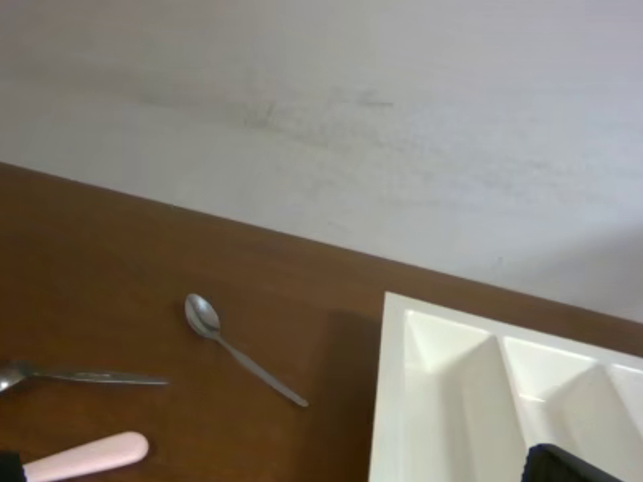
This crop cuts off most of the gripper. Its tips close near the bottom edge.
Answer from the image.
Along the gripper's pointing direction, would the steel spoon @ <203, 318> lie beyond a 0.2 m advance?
yep
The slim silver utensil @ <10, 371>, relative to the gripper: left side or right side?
left
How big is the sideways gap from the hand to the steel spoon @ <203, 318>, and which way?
left by 0.063 m
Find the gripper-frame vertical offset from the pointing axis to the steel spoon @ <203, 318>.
down by 0.142 m
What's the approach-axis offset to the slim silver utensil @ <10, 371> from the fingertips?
0.211 m
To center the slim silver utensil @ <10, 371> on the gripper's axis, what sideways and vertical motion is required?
left by 0.175 m, down by 0.125 m
